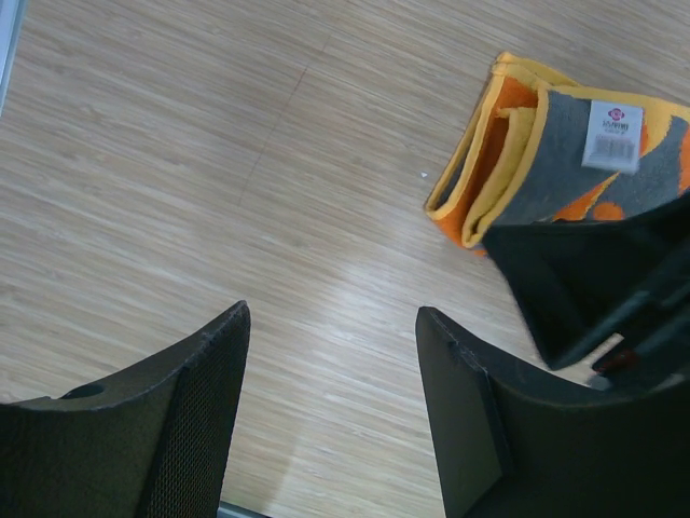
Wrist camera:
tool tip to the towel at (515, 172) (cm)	16.8
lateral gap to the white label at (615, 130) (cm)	right 17.0
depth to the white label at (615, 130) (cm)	25.8
